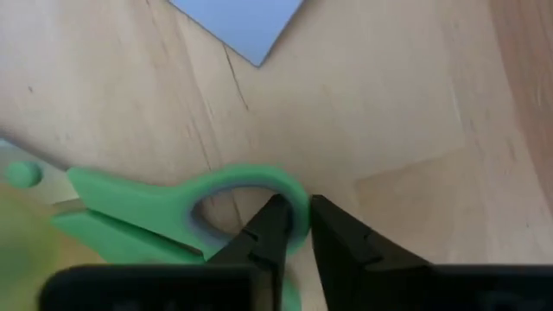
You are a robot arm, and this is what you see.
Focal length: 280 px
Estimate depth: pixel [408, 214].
0.109m.
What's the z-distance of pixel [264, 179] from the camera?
0.101m.
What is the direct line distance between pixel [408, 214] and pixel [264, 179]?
0.058m.
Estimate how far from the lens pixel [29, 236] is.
0.102m.
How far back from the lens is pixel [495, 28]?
0.103m.
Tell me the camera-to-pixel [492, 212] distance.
0.109m.
